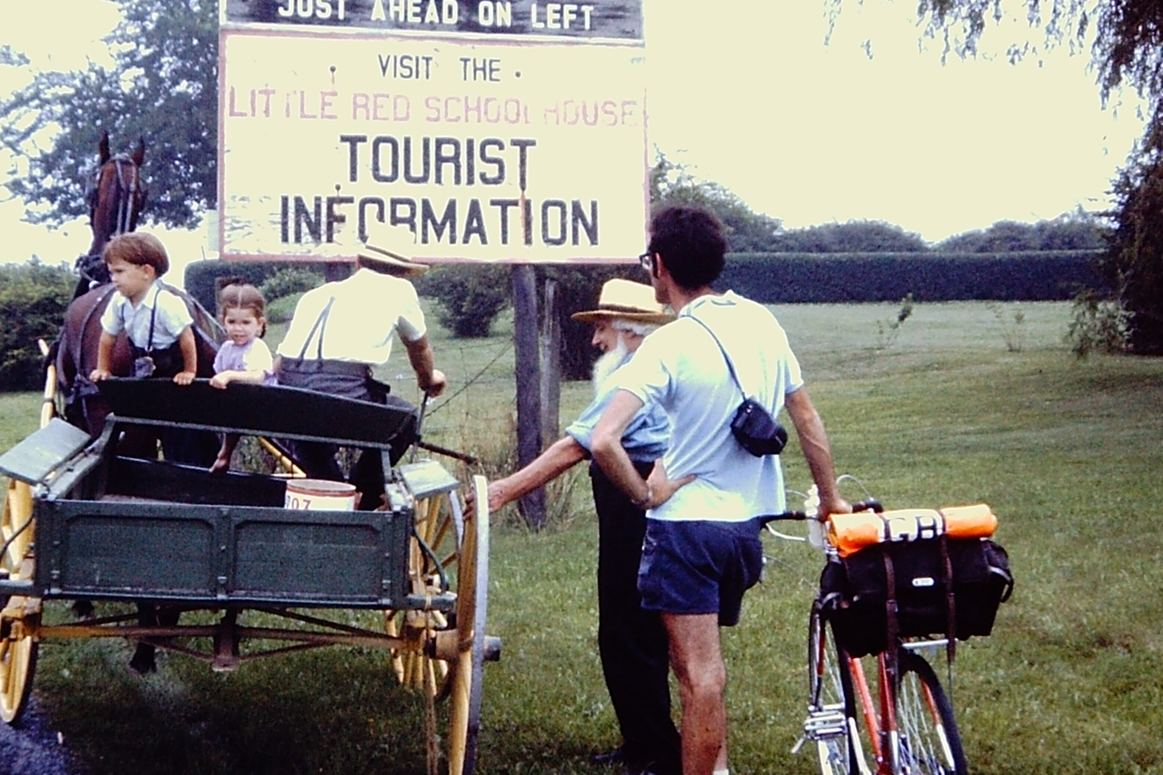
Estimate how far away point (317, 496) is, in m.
6.58
